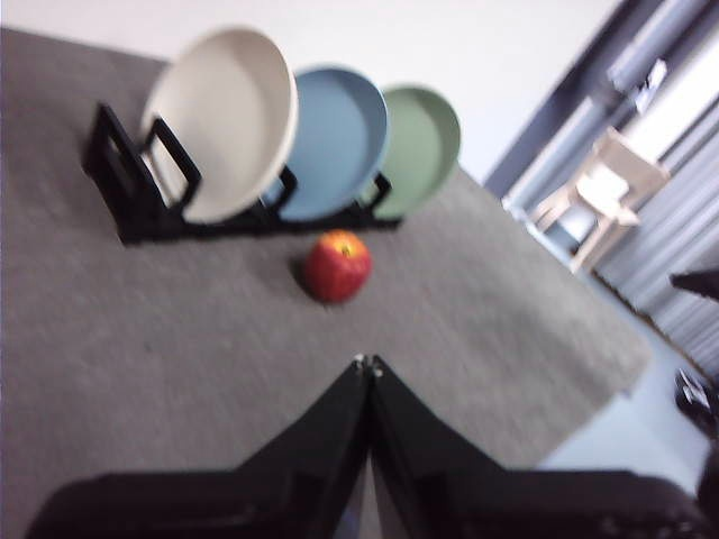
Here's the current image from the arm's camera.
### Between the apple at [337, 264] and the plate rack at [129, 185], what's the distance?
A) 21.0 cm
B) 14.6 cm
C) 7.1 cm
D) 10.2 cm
A)

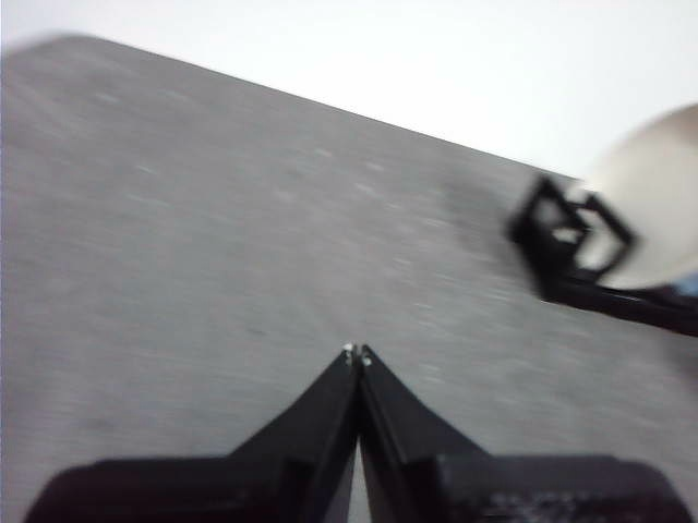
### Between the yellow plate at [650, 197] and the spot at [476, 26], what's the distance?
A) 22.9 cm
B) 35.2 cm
B)

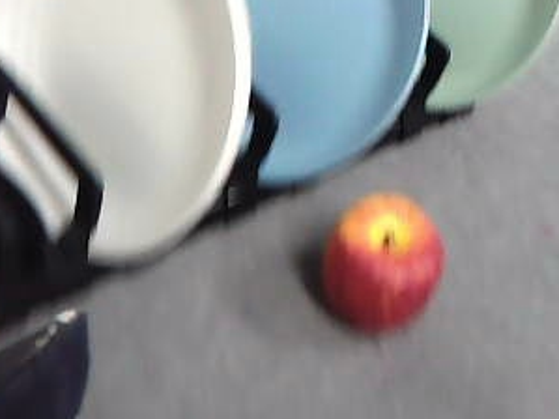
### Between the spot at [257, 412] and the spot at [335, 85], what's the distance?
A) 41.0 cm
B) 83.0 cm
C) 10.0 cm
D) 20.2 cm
D)

